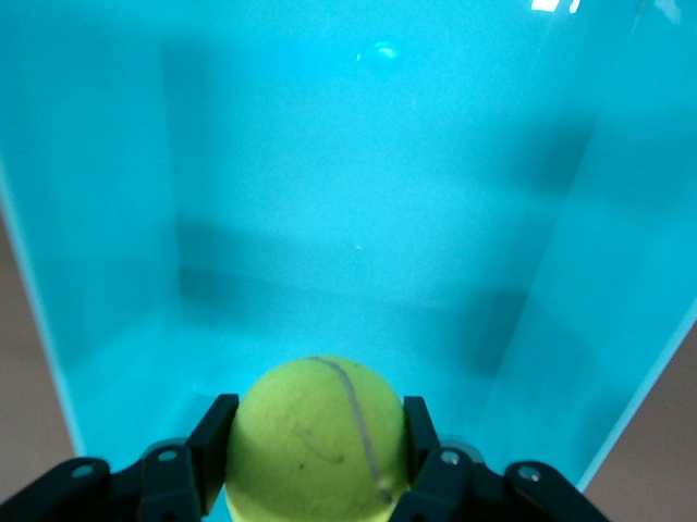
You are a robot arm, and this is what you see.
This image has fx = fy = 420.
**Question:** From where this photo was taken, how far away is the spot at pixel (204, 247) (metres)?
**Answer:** 0.261 m

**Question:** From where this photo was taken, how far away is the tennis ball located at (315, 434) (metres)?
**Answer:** 0.123 m

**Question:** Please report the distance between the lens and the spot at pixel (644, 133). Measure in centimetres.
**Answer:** 18.1 cm

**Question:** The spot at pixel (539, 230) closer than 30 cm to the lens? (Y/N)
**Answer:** Y

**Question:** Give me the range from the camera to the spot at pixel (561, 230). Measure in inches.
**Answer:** 9.3 in

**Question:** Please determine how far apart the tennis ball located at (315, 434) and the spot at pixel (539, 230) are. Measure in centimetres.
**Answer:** 17.9 cm

